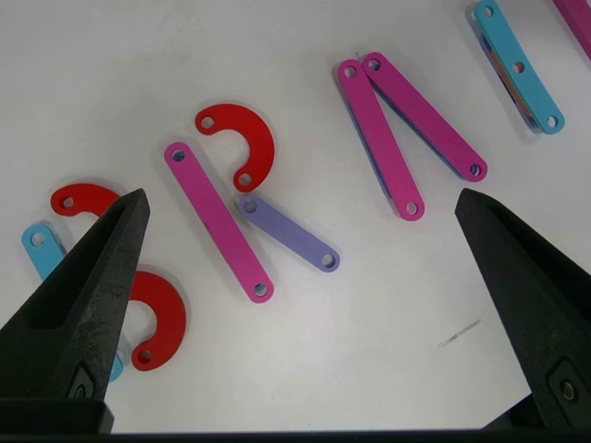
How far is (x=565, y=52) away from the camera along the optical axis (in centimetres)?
33.7

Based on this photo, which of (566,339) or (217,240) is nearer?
(566,339)

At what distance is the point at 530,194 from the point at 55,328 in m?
0.351

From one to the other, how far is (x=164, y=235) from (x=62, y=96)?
12.5 cm

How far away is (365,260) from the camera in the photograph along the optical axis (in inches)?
12.14

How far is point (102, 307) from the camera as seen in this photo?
0.086 metres

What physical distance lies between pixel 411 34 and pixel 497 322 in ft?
0.781

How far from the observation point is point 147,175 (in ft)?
0.934

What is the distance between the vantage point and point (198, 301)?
28.9cm

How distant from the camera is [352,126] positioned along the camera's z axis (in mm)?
308

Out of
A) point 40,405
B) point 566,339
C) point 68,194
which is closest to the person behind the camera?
point 40,405

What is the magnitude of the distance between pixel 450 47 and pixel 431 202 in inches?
4.95

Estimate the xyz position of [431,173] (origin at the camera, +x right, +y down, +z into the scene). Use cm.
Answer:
(10.7, -3.8, 31.7)

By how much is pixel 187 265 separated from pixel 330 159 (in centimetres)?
13.4

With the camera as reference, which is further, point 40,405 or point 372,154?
point 372,154

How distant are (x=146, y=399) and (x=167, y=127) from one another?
7.83 inches

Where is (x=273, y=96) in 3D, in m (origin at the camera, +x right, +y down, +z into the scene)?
(-0.017, -0.095, 0.300)

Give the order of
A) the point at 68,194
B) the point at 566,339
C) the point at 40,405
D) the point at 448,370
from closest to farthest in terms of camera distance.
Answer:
the point at 40,405
the point at 566,339
the point at 68,194
the point at 448,370

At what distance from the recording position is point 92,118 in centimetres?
28.0

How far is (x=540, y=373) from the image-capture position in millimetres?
90

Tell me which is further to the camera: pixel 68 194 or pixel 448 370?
pixel 448 370

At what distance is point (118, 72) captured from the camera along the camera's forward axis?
0.929 ft

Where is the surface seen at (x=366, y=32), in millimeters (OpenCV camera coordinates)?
(55, -148, 312)
